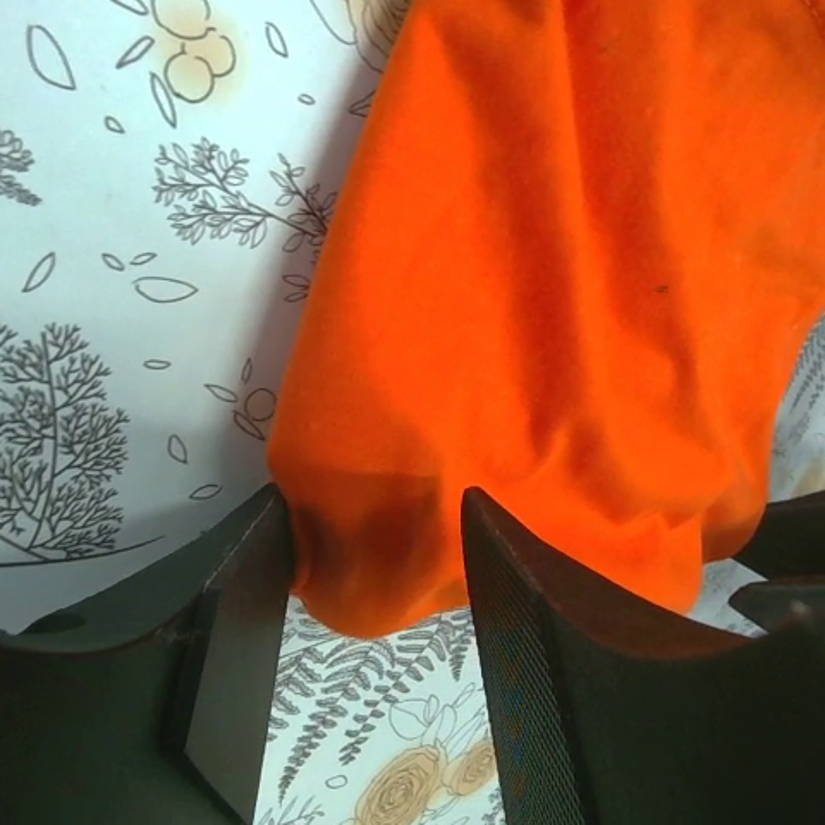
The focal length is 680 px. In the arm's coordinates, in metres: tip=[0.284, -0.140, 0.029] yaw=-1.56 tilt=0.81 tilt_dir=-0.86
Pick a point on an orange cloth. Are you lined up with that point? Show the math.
Orange cloth: pixel (611, 205)
Where the gripper would land, going straight down: (372, 500)
Gap right in the image ≈ 0.067 m
Gap up in the image ≈ 0.059 m
Image right, in the arm's axes = (cos(yaw), sin(yaw)) = (cos(-1.56), sin(-1.56)) = (0.011, -1.000)
Image up, in the arm's axes = (-sin(yaw), cos(yaw)) = (1.000, 0.011)
Move = gap right × image right + gap up × image up = 0.067 × (0.011, -1.000) + 0.059 × (1.000, 0.011) = (0.060, -0.066) m
New position = tip + move = (0.284, -0.140) + (0.060, -0.066) = (0.344, -0.206) m
Distance to move = √(0.060² + (-0.066)²) = 0.089 m
Lined up (within 0.02 m)? 0.089 ≥ 0.02, so no
